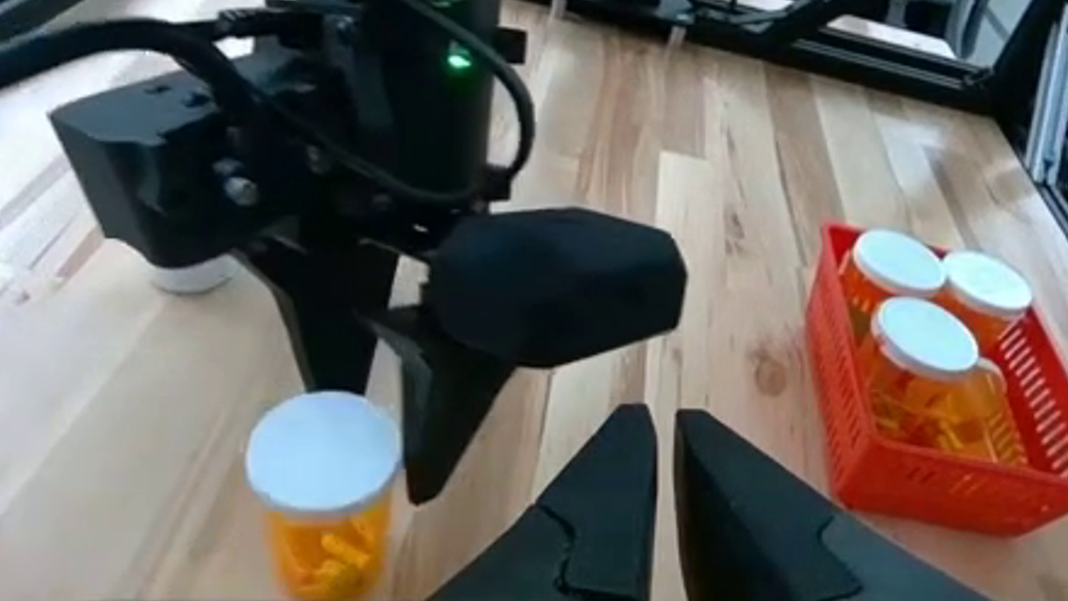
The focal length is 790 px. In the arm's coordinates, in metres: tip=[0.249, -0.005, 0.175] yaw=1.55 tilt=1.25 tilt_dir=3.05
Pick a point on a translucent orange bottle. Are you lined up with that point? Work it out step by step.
Translucent orange bottle: at (327, 439)
Where the gripper would land if lowered vertically: below the picture
Gap right in the picture: about -0.071 m
Gap up in the picture: about 0.087 m
Picture right, in the arm's axes = (cos(yaw), sin(yaw)) = (cos(1.55), sin(1.55)) = (0.021, 1.000)
Picture up, in the arm's axes = (-sin(yaw), cos(yaw)) = (-1.000, 0.021)
Move = gap right * picture right + gap up * picture up = -0.071 * (0.021, 1.000) + 0.087 * (-1.000, 0.021) = (-0.088, -0.069) m
New position = tip + move = (0.249, -0.005) + (-0.088, -0.069) = (0.161, -0.074) m
Length of the move = sqrt((-0.088)^2 + (-0.069)^2) = 0.112 m
Lined up (within 0.02 m)? 0.112 >= 0.02, so no
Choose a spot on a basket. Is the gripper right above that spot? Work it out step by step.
Basket: at (911, 480)
Where the gripper would land if lowered vertically: below the picture
Gap right in the picture: about 0.152 m
Gap up in the picture: about 0.136 m
Picture right, in the arm's axes = (cos(yaw), sin(yaw)) = (cos(1.55), sin(1.55)) = (0.021, 1.000)
Picture up, in the arm's axes = (-sin(yaw), cos(yaw)) = (-1.000, 0.021)
Move = gap right * picture right + gap up * picture up = 0.152 * (0.021, 1.000) + 0.136 * (-1.000, 0.021) = (-0.133, 0.155) m
New position = tip + move = (0.249, -0.005) + (-0.133, 0.155) = (0.116, 0.150) m
Length of the move = sqrt((-0.133)^2 + 0.155^2) = 0.204 m
Lined up (within 0.02 m)? 0.204 >= 0.02, so no
